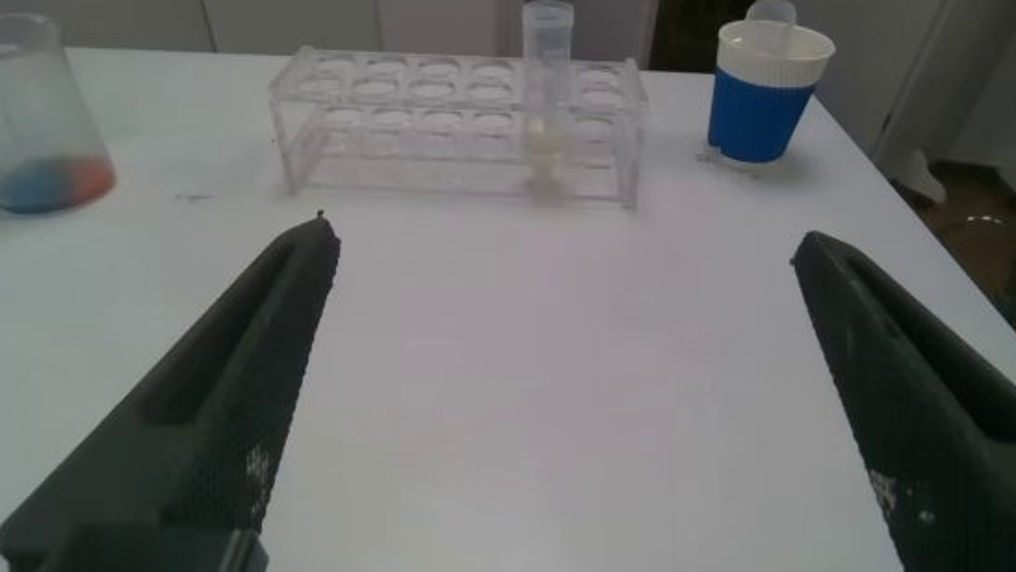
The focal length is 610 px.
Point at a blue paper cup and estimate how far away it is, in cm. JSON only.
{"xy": [773, 58], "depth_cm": 39.7}
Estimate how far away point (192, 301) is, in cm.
33.2
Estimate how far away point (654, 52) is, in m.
2.581
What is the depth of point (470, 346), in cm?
31.2
